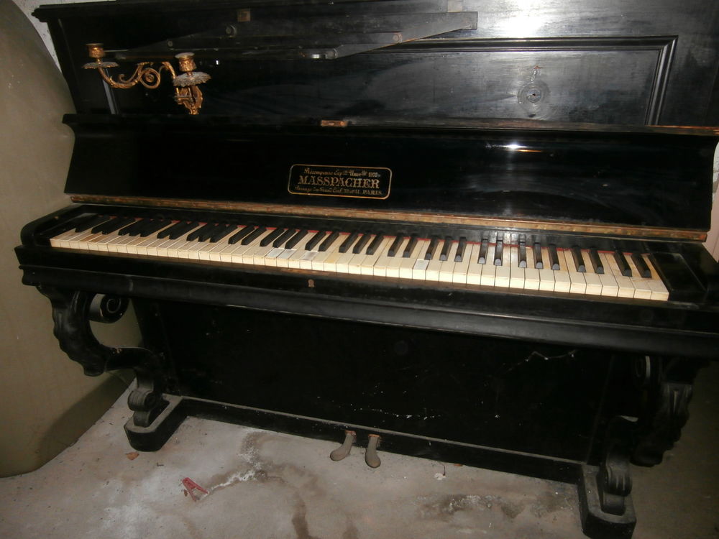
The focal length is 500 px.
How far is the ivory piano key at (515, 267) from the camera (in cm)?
88.9
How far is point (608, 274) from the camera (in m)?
0.845
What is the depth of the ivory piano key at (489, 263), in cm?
90.3
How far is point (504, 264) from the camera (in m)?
0.885
